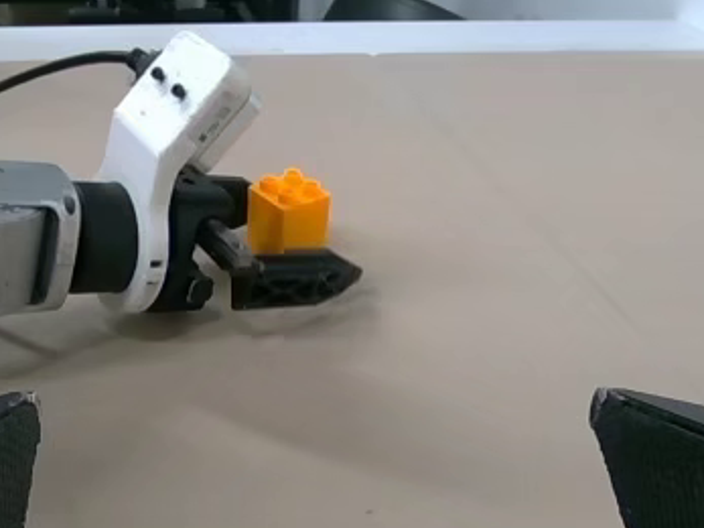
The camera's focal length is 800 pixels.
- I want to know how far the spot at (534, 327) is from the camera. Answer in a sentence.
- The spot at (534, 327) appears at a camera distance of 40.1 cm.
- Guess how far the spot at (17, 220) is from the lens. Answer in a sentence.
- Measured from the camera, the spot at (17, 220) is 27.8 cm away.
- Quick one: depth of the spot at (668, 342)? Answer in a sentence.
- The photo places the spot at (668, 342) at a depth of 40.7 cm.
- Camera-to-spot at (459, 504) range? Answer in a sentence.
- Looking through the camera, the spot at (459, 504) is about 29.0 cm away.
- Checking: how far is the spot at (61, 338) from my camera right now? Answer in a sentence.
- By my estimate, the spot at (61, 338) is 33.9 cm from the camera.
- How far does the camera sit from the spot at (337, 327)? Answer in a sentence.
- Looking through the camera, the spot at (337, 327) is about 37.7 cm away.
